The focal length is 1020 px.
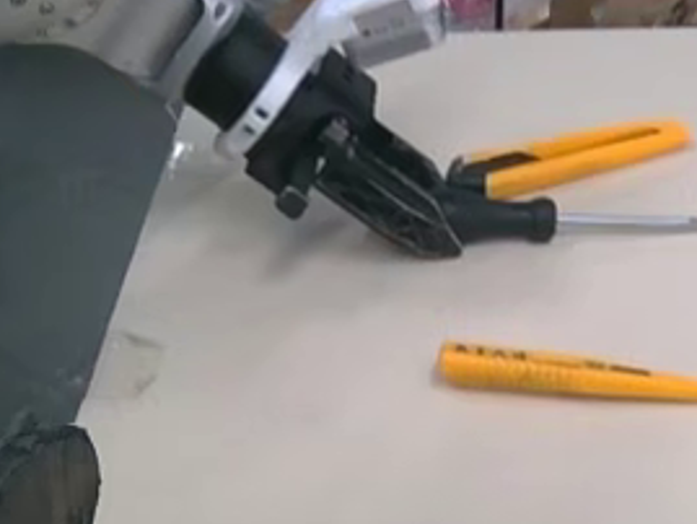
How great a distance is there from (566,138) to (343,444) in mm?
233

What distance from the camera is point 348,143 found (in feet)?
1.429

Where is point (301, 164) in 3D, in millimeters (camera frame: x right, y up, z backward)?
(-20, 41, -443)

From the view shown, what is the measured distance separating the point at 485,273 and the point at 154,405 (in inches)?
6.09

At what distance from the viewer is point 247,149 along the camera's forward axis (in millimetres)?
446

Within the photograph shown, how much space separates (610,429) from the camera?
36.4 centimetres

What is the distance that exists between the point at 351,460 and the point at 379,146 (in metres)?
0.151

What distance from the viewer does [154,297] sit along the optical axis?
446mm

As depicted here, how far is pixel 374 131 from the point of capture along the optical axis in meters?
0.449

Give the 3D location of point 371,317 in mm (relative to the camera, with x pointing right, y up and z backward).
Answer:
(10, -24, -425)

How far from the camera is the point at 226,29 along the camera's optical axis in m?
0.436

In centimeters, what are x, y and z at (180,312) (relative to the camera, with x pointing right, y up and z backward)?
(-7.2, -2.2, -43.5)

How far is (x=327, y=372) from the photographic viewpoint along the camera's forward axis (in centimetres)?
39.9

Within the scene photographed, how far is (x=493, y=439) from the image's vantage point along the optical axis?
14.25 inches

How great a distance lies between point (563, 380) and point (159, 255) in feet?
0.653

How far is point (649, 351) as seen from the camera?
39.7 centimetres
